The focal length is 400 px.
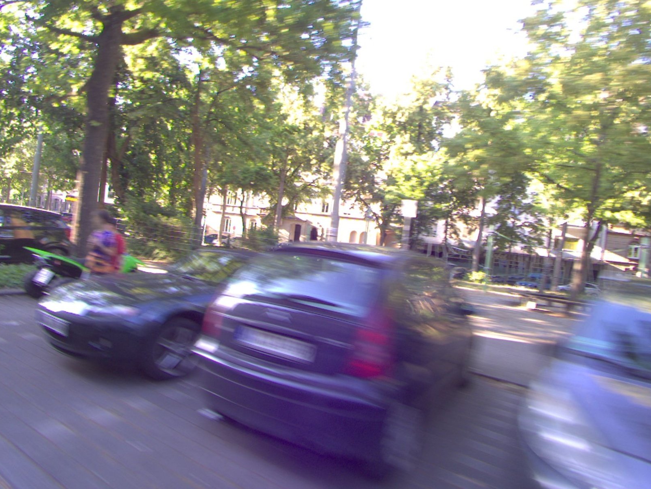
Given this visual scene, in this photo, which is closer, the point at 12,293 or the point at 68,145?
the point at 12,293

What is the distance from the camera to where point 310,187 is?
45230 millimetres

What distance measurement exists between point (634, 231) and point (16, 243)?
4496 cm

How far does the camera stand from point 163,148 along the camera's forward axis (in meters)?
22.1

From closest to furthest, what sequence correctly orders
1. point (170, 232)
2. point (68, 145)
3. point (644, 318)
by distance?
point (644, 318), point (170, 232), point (68, 145)

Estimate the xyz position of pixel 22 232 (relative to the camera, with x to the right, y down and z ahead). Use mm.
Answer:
(-6773, -242, 9426)

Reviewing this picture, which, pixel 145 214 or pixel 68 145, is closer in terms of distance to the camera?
pixel 145 214

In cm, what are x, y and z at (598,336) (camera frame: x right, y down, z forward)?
(181, 58, 254)

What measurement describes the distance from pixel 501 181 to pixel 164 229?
481 inches

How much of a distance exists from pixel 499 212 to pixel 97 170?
34277 millimetres

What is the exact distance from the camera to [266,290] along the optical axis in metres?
2.98

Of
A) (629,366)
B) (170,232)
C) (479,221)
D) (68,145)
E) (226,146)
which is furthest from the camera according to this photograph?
(479,221)

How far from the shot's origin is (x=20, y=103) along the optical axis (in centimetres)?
1880

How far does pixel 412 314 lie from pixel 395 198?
20281 millimetres

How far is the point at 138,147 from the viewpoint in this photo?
24809 mm

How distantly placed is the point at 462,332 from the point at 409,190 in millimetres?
19508

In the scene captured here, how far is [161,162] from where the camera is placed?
20700 mm

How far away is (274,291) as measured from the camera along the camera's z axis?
2996mm

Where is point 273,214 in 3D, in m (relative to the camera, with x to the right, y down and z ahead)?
(-5.47, -3.03, 43.39)

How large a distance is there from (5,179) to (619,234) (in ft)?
245

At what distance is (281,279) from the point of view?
3.14m

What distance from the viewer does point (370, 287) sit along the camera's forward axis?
101 inches

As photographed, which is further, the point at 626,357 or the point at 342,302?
the point at 626,357
